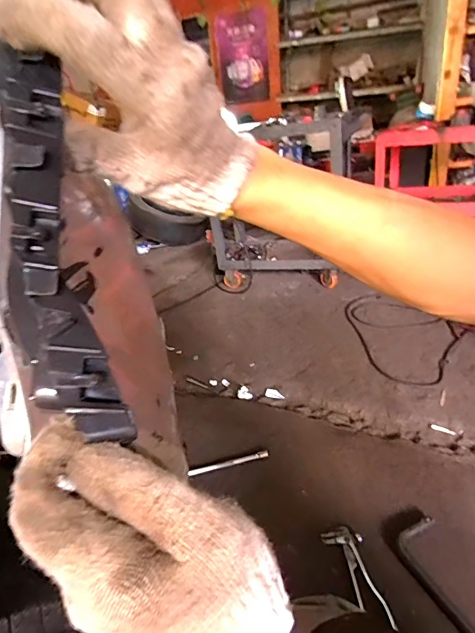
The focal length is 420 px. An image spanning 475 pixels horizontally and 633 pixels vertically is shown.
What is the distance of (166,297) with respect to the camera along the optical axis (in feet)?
8.796

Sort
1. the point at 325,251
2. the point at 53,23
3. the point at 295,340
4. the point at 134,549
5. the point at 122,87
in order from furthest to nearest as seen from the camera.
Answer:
the point at 295,340, the point at 325,251, the point at 122,87, the point at 53,23, the point at 134,549

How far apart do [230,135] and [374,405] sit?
1.425 metres

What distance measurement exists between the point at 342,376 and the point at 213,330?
0.804m

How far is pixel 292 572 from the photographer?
34.73 inches

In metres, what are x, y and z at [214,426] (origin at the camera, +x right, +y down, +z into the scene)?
(-0.077, 0.368, 1.361)

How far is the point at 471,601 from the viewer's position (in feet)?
2.570

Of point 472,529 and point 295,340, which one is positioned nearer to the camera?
point 472,529

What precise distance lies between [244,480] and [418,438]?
632mm

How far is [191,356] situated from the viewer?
6.663 ft

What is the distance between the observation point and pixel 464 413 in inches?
56.36

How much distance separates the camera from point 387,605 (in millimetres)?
790

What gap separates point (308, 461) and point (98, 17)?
115.0 cm

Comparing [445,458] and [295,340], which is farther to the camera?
[295,340]

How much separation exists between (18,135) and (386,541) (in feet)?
3.410

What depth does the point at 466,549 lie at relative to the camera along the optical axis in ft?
2.893

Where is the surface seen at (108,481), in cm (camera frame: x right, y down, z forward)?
(-4.9, 6.3, 15.5)

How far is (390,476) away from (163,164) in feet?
3.620

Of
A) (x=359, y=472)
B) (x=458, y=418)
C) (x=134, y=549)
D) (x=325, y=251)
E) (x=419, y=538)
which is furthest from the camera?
(x=458, y=418)

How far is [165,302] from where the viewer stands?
8.659 ft

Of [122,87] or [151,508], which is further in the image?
[122,87]

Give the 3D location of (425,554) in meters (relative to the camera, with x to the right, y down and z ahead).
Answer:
(0.411, 0.521, 0.879)

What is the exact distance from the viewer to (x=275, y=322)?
7.451 ft
